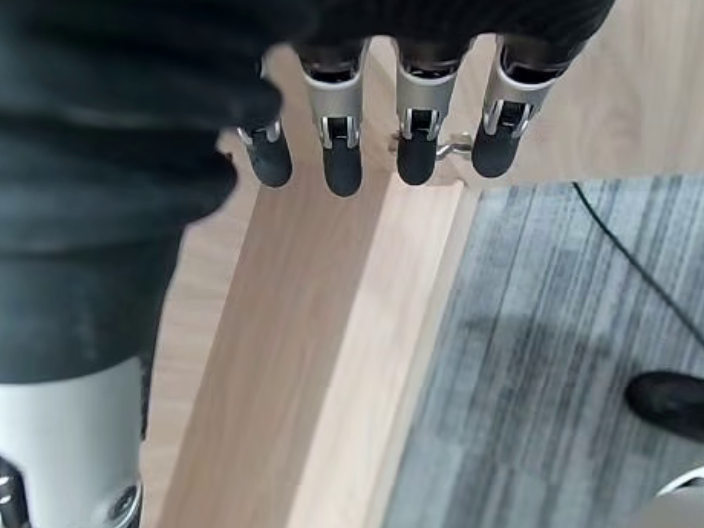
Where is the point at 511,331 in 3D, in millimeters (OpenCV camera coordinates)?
(182, 78, 554)

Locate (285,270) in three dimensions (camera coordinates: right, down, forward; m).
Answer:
(-0.082, 0.008, 0.575)

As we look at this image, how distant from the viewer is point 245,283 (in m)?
0.598

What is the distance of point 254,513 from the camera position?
52.7cm

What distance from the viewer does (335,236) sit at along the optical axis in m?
0.559

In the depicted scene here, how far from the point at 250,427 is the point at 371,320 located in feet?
0.637

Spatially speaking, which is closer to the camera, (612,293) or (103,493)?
(103,493)

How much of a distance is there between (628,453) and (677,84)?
37.4cm

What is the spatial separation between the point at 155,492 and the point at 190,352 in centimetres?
18.2

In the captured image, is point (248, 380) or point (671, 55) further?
point (248, 380)

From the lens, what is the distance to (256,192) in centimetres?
62.2

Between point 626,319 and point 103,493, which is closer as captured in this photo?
point 103,493

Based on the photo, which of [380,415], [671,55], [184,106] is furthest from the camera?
[380,415]

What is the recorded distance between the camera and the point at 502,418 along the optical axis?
54.1 cm

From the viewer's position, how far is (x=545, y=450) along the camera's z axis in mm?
533

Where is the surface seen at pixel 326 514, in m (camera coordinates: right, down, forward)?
(-0.028, 0.272, 0.503)

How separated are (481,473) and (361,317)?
0.220m

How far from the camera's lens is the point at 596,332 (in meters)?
0.546

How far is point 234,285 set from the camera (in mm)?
605

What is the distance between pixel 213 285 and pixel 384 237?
0.737ft

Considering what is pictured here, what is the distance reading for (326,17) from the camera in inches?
2.78

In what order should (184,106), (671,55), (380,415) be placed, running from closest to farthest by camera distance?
1. (184,106)
2. (671,55)
3. (380,415)

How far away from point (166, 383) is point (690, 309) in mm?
590
